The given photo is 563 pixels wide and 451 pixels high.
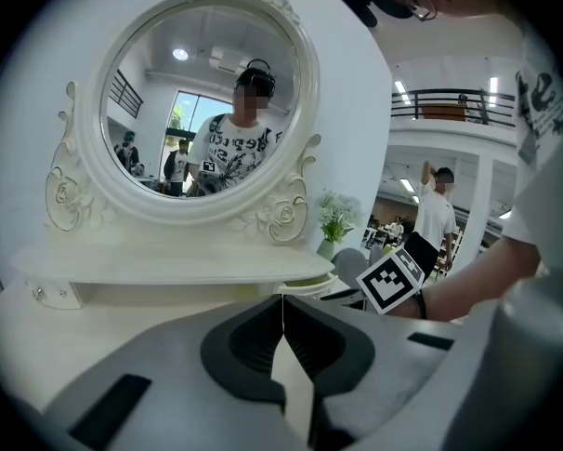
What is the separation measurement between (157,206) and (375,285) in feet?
1.26

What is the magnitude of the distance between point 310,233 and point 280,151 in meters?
0.26

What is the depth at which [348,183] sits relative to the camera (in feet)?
1.74

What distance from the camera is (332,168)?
44.3cm

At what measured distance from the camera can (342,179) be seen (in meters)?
0.50

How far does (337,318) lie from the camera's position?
0.07 m

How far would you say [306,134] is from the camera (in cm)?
30.8

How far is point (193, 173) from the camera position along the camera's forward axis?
25.5cm

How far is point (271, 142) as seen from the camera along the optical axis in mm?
303

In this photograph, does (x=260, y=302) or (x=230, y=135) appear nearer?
(x=260, y=302)

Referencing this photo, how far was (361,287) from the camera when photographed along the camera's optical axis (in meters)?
0.17

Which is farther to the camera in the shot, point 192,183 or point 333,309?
point 192,183

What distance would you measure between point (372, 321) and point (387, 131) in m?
1.04

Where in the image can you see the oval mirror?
(204, 100)

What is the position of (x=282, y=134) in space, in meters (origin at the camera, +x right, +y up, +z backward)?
(0.003, 0.219, -0.304)

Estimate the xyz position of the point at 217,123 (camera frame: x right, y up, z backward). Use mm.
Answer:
(-135, 217, -246)

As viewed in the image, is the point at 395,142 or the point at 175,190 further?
the point at 395,142

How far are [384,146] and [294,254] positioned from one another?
82.8 centimetres
